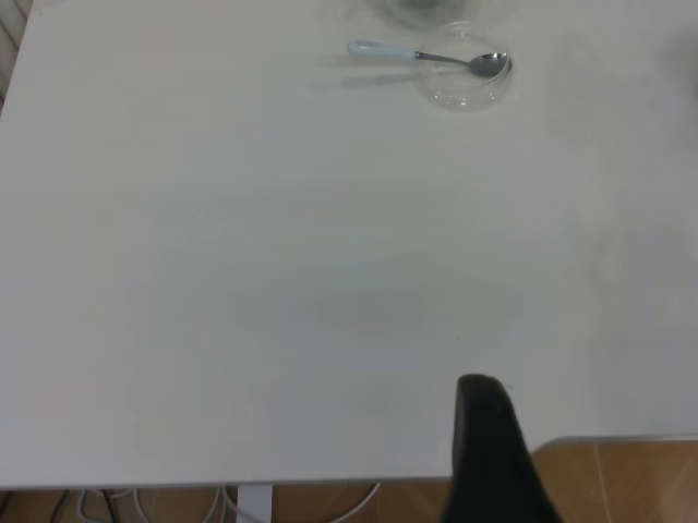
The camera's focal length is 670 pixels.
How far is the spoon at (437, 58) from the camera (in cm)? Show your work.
Real size ≈ 13.7 cm
Edges: (348, 50), (505, 65)
Size in the image = √((505 - 348)² + (65 - 50)²) = 158 px
Depth = focal length · real size / size in the image = 670 · 13.7 / 158 = 58.1 cm
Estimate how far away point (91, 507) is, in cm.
135.6
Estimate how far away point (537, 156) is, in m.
0.541
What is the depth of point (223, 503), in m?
1.338
